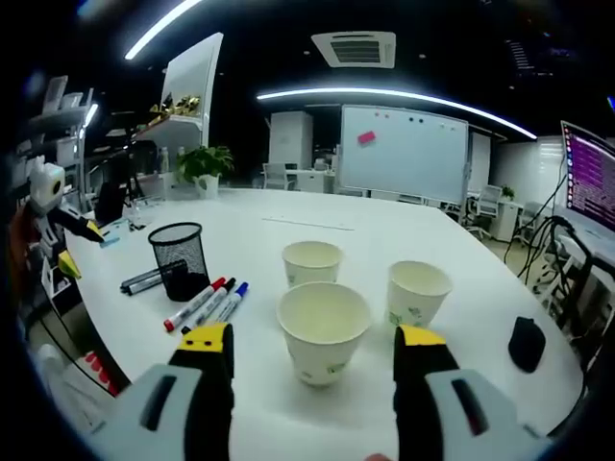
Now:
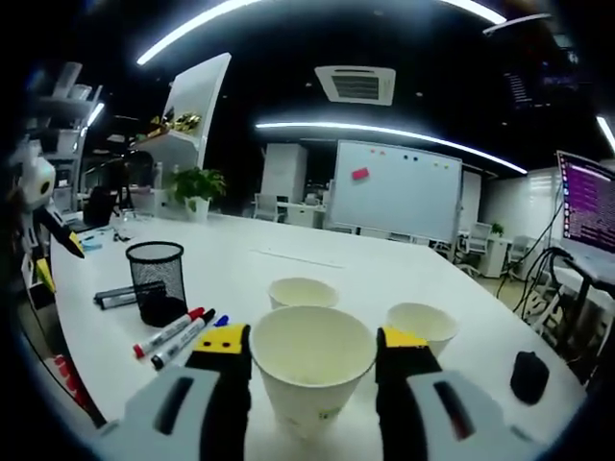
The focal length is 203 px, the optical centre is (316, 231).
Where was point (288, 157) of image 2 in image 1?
[294, 125]
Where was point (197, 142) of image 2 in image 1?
[199, 122]
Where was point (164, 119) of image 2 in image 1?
[163, 106]
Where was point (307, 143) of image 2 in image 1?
[311, 109]
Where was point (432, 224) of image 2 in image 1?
[442, 186]
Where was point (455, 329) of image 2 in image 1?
[450, 286]
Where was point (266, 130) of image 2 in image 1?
[268, 100]
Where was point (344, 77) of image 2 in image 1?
[343, 43]
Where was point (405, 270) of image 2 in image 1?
[414, 231]
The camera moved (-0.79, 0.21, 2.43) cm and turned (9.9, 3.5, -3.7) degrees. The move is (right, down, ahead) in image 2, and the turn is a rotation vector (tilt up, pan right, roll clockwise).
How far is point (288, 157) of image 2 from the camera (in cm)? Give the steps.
Match in image 1: (294, 125)
Lens distortion: too large to triangulate
Depth by eye: about 574.6 cm
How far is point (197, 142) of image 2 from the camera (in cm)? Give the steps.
Match in image 1: (199, 122)
Lens distortion: too large to triangulate
Depth by eye: about 115.6 cm
